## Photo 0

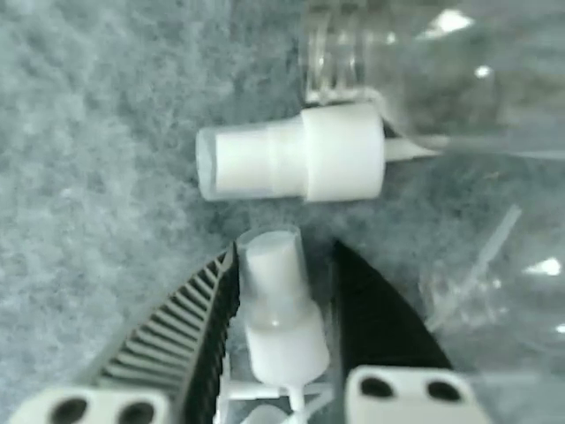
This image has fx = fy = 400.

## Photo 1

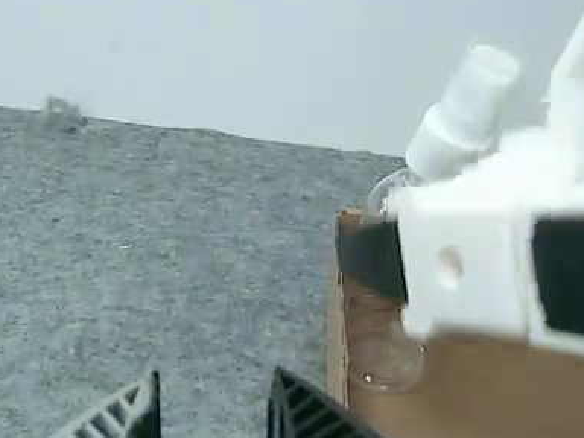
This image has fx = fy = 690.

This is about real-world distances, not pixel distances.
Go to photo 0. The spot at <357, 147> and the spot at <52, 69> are 73mm apart.
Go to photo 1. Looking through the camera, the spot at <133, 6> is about 519mm away.
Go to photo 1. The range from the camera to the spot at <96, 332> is 328mm.
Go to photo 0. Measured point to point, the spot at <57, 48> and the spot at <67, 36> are 4mm apart.
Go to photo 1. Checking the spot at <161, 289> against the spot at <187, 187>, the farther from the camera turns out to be the spot at <187, 187>.
